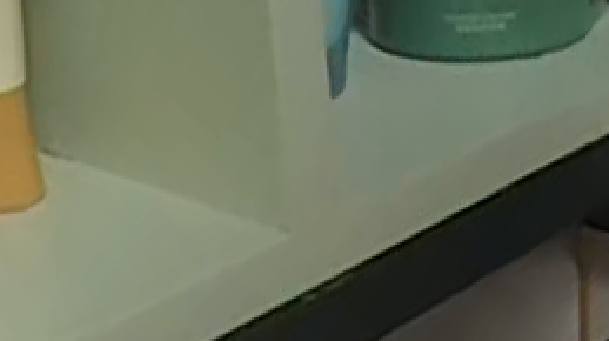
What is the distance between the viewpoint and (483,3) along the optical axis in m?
0.394

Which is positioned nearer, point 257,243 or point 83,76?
point 257,243

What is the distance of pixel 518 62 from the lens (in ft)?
1.300

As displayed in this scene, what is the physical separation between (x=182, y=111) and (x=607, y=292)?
0.335 meters

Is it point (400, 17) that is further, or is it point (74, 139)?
point (400, 17)

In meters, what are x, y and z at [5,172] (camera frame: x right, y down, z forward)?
(-0.069, 0.001, 0.316)

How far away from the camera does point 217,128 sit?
0.299 meters

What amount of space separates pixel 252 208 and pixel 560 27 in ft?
0.518

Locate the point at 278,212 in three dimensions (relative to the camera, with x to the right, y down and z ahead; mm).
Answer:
(-6, 9, 293)

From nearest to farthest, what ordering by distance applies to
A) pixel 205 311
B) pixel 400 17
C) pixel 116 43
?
1. pixel 205 311
2. pixel 116 43
3. pixel 400 17

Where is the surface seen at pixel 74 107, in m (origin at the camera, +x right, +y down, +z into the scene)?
(-0.056, -0.016, 0.334)

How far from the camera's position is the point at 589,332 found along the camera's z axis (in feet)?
2.046

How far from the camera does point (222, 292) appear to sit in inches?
11.21

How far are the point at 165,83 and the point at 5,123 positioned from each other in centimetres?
3.8

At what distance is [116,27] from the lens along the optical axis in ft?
1.034

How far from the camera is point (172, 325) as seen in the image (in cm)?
27.8

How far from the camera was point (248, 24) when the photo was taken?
283mm

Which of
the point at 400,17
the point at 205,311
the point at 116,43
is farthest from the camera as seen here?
the point at 400,17

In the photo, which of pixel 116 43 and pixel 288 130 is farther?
pixel 116 43

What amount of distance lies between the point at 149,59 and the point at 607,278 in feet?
1.081

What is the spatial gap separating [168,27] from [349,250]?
0.211 ft

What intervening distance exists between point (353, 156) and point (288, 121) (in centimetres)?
2.5

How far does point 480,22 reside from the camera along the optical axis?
1.284 feet
